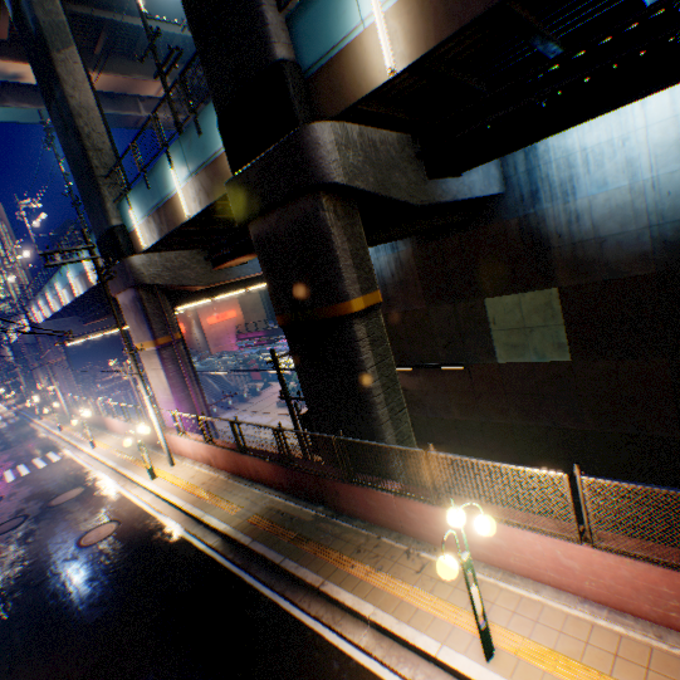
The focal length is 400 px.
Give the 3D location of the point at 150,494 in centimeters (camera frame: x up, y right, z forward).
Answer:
(-586, -718, 1517)

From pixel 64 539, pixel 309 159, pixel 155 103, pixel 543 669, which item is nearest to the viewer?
pixel 543 669

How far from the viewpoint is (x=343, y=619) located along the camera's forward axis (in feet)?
24.2

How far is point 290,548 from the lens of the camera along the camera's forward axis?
945 centimetres

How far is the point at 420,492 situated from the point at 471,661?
2732 mm

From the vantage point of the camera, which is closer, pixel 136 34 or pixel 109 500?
pixel 109 500

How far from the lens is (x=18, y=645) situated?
9.11 m

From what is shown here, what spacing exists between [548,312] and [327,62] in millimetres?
12182

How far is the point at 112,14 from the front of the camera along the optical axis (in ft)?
82.7

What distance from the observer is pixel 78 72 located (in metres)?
18.9

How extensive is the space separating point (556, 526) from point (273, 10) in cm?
1193

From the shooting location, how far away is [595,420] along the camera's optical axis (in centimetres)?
1612

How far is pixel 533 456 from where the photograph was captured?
18467 mm

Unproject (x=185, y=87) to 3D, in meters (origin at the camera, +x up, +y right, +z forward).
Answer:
(8.02, -4.91, 12.79)

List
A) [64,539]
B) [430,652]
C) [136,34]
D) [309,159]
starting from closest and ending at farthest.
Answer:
[430,652] < [309,159] < [64,539] < [136,34]

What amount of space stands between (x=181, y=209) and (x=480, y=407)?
16.0 metres

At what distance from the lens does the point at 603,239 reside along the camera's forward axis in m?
14.1

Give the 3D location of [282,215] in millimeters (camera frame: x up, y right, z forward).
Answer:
(3289, -1528, 10650)

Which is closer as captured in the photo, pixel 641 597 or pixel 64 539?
pixel 641 597

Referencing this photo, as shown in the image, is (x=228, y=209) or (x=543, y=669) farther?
(x=228, y=209)

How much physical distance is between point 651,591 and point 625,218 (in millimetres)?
12124

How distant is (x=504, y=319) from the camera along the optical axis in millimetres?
17380

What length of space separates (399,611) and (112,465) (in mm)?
17062
